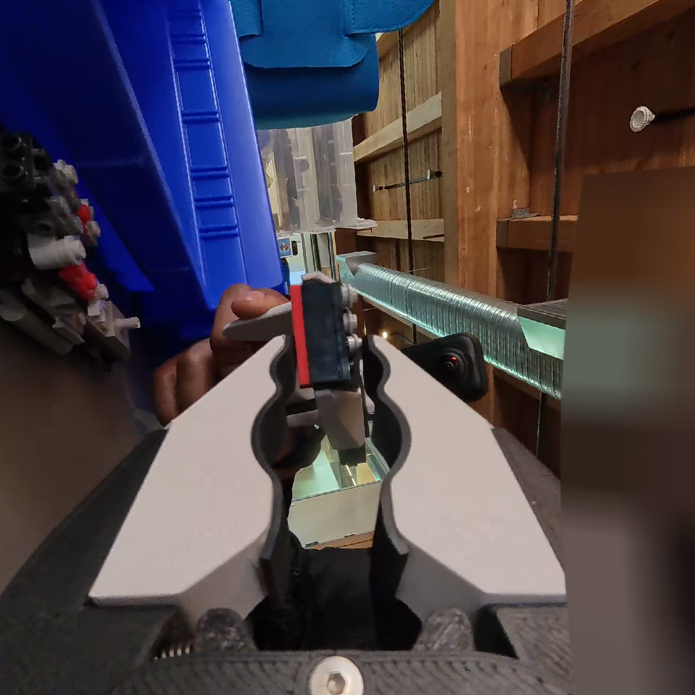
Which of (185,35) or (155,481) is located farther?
(185,35)

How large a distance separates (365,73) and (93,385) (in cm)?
45.7

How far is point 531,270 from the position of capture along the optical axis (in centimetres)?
408.7

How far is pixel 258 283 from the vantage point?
0.30 m

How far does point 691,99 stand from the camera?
8.549ft

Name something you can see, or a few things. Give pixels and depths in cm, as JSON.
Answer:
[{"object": "small assembly", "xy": [320, 333], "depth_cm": 14.0}]

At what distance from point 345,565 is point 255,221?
11.46 inches

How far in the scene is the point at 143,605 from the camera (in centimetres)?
5.9

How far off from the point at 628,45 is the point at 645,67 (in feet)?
0.71

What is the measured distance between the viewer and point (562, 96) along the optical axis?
2.72 m

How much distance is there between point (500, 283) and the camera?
416.6cm

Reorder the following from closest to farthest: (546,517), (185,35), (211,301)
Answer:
(546,517)
(211,301)
(185,35)

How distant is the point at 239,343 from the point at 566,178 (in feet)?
12.86

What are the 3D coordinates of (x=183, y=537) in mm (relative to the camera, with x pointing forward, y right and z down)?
(68, -27, 31)

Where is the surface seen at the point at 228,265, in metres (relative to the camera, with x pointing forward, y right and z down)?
(0.300, -0.081, -0.054)

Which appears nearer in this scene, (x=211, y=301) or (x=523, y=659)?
(x=523, y=659)

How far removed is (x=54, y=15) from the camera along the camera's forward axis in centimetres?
11.4

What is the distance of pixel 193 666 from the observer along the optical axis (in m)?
0.05
